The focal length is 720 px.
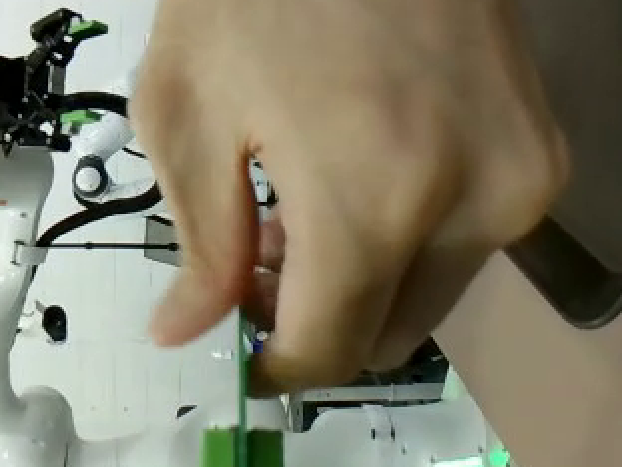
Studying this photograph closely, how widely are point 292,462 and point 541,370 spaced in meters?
0.412

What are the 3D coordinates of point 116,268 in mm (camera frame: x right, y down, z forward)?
(-890, 157, 3203)

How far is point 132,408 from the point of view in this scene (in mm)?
3535

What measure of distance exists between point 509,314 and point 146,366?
116.57 inches

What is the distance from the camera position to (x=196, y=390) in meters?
3.538

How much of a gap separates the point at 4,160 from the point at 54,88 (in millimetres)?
144

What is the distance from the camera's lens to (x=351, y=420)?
0.982 m

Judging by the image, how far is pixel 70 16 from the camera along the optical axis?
2.236 feet

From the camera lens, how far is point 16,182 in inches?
32.53

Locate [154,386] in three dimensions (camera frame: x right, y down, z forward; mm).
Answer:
(-784, 770, 3500)

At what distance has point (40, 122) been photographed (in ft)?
2.389

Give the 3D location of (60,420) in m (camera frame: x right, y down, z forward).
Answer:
(-0.354, 0.265, 0.953)

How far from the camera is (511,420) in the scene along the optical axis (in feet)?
2.297

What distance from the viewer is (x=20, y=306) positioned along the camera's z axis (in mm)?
897

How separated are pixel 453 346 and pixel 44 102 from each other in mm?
546

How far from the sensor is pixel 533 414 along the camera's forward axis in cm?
66.3

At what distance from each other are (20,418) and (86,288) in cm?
242.0
